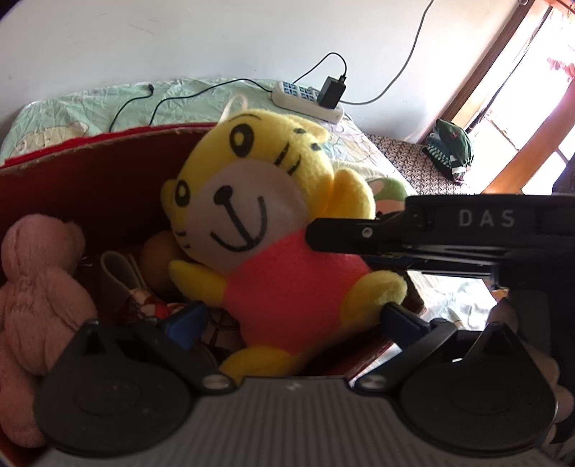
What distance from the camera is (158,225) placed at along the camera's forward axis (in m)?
0.213

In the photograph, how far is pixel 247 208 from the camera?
0.477 feet

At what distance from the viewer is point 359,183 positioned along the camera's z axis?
0.157 m

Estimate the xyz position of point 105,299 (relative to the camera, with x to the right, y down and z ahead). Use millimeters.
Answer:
(-147, 48, 165)

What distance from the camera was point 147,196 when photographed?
186 millimetres

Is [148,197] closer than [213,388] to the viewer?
No

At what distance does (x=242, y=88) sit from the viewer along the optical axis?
0.523 metres

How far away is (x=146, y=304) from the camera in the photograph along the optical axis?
157 mm

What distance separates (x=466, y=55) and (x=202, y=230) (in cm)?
138.3

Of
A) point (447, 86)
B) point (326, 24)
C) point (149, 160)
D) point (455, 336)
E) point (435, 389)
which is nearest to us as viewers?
point (435, 389)

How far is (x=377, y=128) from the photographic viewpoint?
1.038 metres

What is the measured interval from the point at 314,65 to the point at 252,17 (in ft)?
0.810

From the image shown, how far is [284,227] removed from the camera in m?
0.147

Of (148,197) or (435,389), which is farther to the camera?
(148,197)

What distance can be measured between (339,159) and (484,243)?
0.437 meters

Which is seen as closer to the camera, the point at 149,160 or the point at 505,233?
the point at 505,233

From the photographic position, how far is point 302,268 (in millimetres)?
144

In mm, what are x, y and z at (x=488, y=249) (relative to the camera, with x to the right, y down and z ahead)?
(65, 4, 74)

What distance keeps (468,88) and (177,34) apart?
137.3cm

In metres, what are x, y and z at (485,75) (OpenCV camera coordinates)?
(0.996, -0.855, 0.940)

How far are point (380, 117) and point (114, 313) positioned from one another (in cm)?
109.5

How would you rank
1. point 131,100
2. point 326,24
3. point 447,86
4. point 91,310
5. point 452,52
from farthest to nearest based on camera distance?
point 447,86, point 452,52, point 326,24, point 131,100, point 91,310

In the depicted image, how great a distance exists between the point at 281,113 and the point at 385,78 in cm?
53.6
